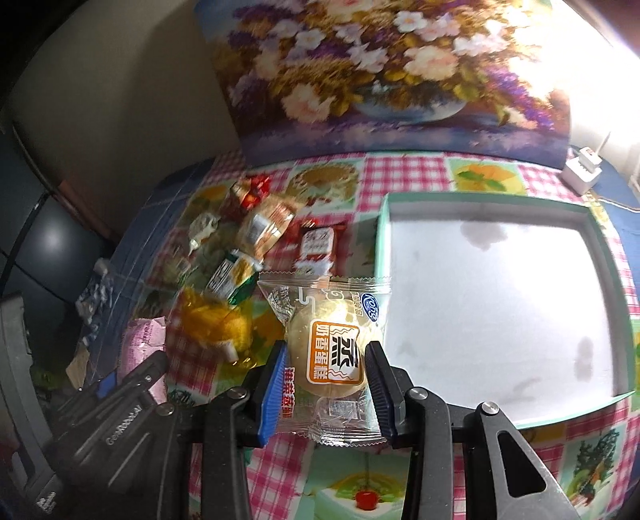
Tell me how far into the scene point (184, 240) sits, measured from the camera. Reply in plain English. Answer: I'd say 14.4 inches.
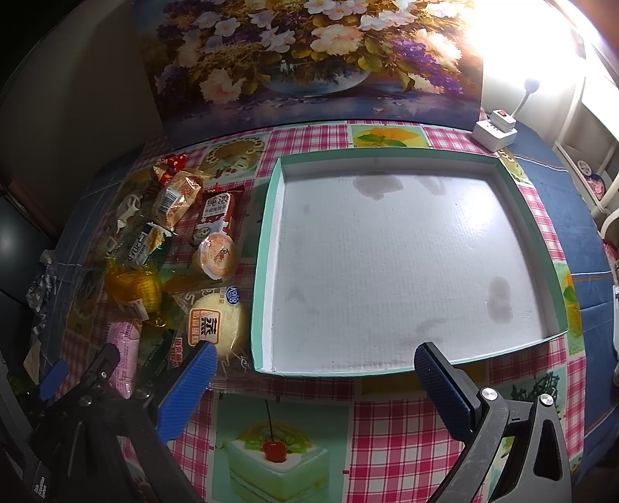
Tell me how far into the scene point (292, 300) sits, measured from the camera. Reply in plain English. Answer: I'd say 8.1 inches.
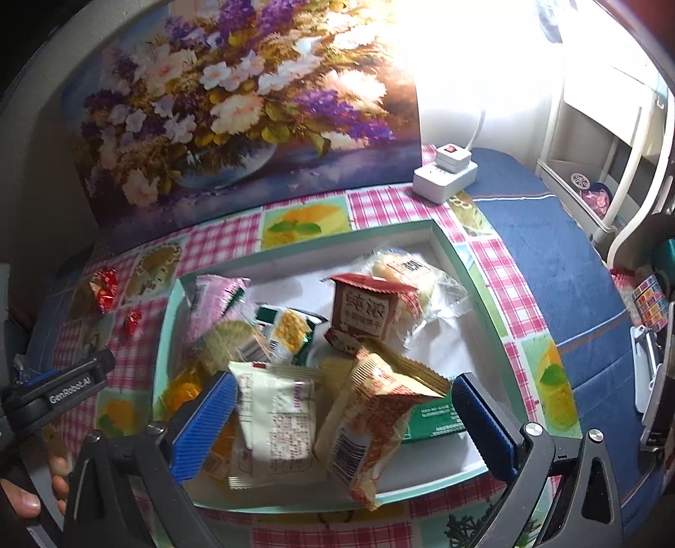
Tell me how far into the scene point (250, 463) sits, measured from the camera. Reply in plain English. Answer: I'd say 5.0 inches.
